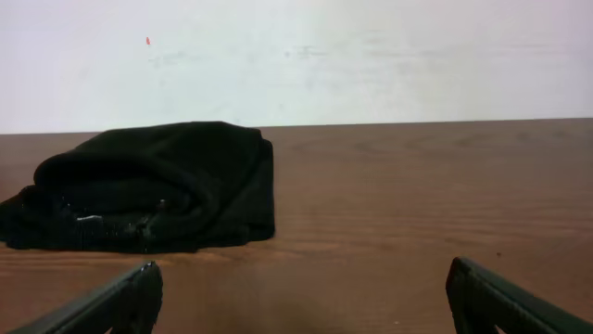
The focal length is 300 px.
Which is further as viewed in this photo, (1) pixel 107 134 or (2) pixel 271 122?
(2) pixel 271 122

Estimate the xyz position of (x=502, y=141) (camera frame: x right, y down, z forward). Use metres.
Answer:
(0.388, -0.049, 0.570)

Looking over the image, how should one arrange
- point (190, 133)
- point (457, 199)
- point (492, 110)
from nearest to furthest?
point (457, 199), point (190, 133), point (492, 110)

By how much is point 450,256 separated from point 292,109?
16.13 inches

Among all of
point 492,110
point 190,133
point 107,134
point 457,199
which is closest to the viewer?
point 457,199

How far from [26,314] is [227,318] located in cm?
17.5

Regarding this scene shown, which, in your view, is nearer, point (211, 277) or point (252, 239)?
point (211, 277)

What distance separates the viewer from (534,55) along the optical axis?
60.8cm

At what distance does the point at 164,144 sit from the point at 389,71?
444 mm

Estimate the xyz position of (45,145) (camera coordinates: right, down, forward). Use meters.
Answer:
(-0.469, -0.041, 0.550)

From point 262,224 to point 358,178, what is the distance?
176 mm

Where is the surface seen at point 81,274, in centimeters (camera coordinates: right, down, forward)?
(-21.8, 10.6, 29.7)

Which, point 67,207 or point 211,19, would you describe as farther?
point 211,19

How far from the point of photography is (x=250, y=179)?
41.3cm

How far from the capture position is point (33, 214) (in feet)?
1.056

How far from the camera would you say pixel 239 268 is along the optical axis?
30.6 cm

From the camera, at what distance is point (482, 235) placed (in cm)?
35.0

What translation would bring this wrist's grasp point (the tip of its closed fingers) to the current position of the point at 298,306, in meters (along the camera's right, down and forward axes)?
(0.001, 0.092, 0.175)

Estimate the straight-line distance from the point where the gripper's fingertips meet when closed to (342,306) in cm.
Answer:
20.2

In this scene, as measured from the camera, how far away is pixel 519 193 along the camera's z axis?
42.3 cm

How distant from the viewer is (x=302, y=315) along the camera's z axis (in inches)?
10.33

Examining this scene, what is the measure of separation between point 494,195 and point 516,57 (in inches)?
14.39

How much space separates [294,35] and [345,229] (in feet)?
1.230

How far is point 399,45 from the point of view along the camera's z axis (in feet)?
1.891

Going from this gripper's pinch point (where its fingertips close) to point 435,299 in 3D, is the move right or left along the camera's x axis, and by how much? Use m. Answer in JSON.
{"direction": "right", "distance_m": 0.128}

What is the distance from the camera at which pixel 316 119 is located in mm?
638

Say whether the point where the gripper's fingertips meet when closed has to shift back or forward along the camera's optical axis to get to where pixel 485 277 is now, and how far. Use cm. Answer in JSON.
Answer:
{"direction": "back", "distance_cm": 1.8}
